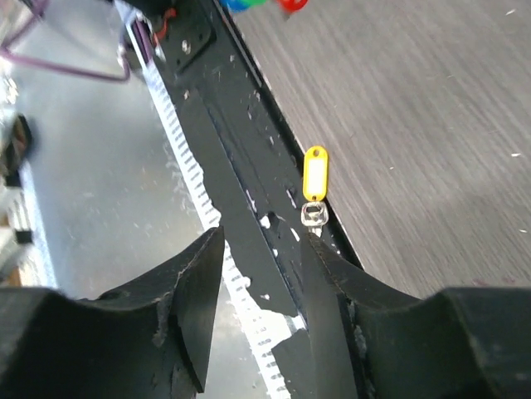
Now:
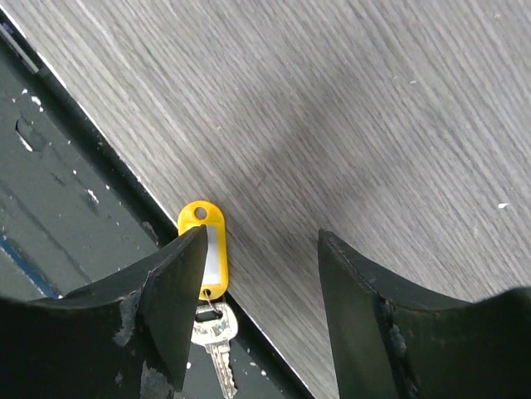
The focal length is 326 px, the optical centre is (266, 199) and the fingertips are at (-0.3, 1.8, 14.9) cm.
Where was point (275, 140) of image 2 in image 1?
[364, 112]
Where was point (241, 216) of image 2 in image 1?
[340, 153]
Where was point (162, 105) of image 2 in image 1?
[310, 95]
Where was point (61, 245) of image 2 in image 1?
[253, 163]
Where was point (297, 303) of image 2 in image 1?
[364, 209]
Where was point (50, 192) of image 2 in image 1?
[254, 138]
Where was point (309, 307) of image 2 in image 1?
[371, 213]
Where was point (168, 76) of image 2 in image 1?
[315, 81]
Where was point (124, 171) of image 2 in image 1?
[287, 129]
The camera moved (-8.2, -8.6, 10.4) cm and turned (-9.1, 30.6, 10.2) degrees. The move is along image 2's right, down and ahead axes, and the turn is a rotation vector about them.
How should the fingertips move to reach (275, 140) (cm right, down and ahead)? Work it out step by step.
Match in image 1: (364, 112)
Lens distortion: small
Without the rotation = (364, 112) rotated by (9.1, -30.6, -10.2) degrees = (163, 52)
Disparity in x = 163 − 275 = -112 px
Pixels from centre = 163 − 266 = -103 px
Depth = (focal length × move right − pixels from centre × move ahead) ÷ disparity = (326 × (-8.2) − (-103) × 10.4) ÷ (-112) = (-2673.2 − (-1071.2)) ÷ (-112) = -1602 ÷ (-112) = 14.3 cm
Right of the camera = (x − centre x) × depth ÷ focal length = (275 − 266) × 14.3 ÷ 326 = 0.4 cm
Down from the camera = (y − centre y) × depth ÷ focal length = (140 − 199) × 14.3 ÷ 326 = -2.6 cm
Offset = (right, down, depth) − fingertips = (0.4, -2.6, 14.3) − (-0.3, 1.8, 14.9) = (0.7, -4.4, -0.6) cm
Is that point where the fingertips would close? no
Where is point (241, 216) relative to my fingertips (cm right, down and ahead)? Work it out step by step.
Match in image 1: (340, 153)
Lens distortion: small
Without the rotation = (340, 153) rotated by (9.1, -30.6, -10.2) degrees = (146, 98)
Disparity in y = 98 − 216 = -118 px
Pixels from centre = 98 − 199 = -101 px
Depth = (focal length × move down − pixels from centre × move ahead) ÷ disparity = (326 × (-8.6) − (-101) × 10.4) ÷ (-118) = (-2803.6 − (-1050.4)) ÷ (-118) = -1753.2 ÷ (-118) = 14.9 cm
Right of the camera = (x − centre x) × depth ÷ focal length = (241 − 266) × 14.9 ÷ 326 = -1.1 cm
Down from the camera = (y − centre y) × depth ÷ focal length = (216 − 199) × 14.9 ÷ 326 = 0.8 cm
Offset = (right, down, depth) − fingertips = (-1.1, 0.8, 14.9) − (-0.3, 1.8, 14.9) = (-0.8, -1.0, 0.0) cm
Is that point where the fingertips would close? maybe
